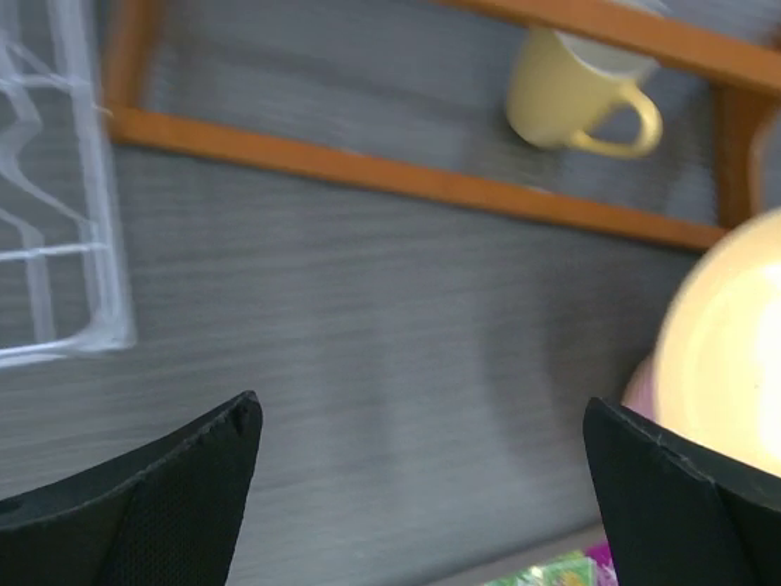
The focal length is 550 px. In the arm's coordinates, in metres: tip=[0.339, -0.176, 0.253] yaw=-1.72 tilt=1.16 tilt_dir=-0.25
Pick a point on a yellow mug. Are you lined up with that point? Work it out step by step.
Yellow mug: pixel (572, 80)
Where the gripper would land, going straight down: (353, 460)
Error right in the image ~ 0.116 m
Error up in the image ~ 0.225 m
Image right, in the arm's axes = (cos(yaw), sin(yaw)) = (cos(-1.72), sin(-1.72)) = (-0.149, -0.989)
Image up, in the arm's axes = (-sin(yaw), cos(yaw)) = (0.989, -0.149)
Move = error right * image right + error up * image up = 0.116 * (-0.149, -0.989) + 0.225 * (0.989, -0.149) = (0.205, -0.148) m
New position = tip + move = (0.339, -0.176) + (0.205, -0.148) = (0.544, -0.324) m
Distance to move = sqrt(0.205**2 + (-0.148)**2) = 0.253 m
Lined up (within 0.02 m)? 0.253 >= 0.02, so no
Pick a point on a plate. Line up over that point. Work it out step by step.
Plate: pixel (771, 351)
Where the gripper would land, going straight down: (353, 460)
Error right in the image ~ 0.225 m
Error up in the image ~ 0.056 m
Image right, in the arm's axes = (cos(yaw), sin(yaw)) = (cos(-1.72), sin(-1.72)) = (-0.149, -0.989)
Image up, in the arm's axes = (-sin(yaw), cos(yaw)) = (0.989, -0.149)
Move = error right * image right + error up * image up = 0.225 * (-0.149, -0.989) + 0.056 * (0.989, -0.149) = (0.022, -0.231) m
New position = tip + move = (0.339, -0.176) + (0.022, -0.231) = (0.361, -0.407) m
Distance to move = sqrt(0.022**2 + (-0.231)**2) = 0.232 m
Lined up before moving (within 0.02 m)? 0.232 >= 0.02, so no
